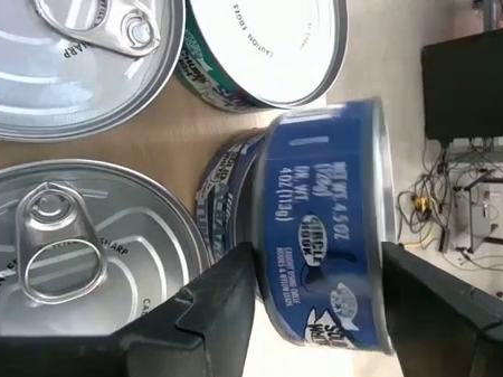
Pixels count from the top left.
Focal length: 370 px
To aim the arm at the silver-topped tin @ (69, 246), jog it 7.0 centimetres to the left and 0.9 centimetres up.
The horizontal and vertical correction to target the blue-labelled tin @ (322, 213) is 0.2 centimetres to the left and 2.0 centimetres up.
